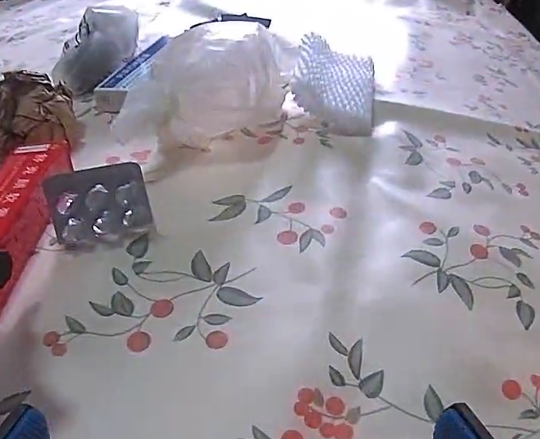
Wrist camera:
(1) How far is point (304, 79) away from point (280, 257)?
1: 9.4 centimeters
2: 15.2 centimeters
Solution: 2
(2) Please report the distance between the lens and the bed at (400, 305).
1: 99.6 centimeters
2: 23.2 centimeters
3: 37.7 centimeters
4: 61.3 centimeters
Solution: 2
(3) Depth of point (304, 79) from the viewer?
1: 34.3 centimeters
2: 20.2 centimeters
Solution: 1
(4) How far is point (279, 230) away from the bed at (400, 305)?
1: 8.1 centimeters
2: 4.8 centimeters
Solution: 1
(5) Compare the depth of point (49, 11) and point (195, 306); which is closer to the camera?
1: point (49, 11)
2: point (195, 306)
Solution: 2
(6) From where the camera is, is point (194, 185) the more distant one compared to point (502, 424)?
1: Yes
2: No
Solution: 1
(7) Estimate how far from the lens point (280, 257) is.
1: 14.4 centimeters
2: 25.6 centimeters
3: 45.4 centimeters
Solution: 2
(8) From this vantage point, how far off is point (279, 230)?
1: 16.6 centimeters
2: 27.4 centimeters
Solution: 2
